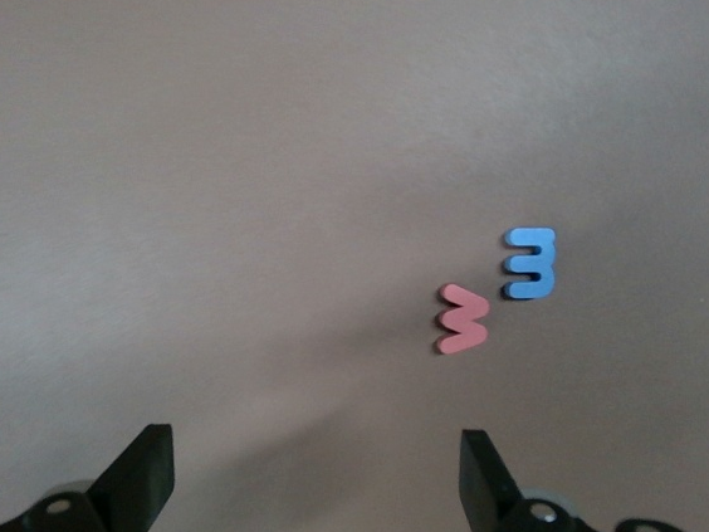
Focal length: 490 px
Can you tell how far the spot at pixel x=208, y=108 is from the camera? 239mm
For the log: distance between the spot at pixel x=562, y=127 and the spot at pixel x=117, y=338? 254mm
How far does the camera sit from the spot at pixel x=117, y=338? 243mm
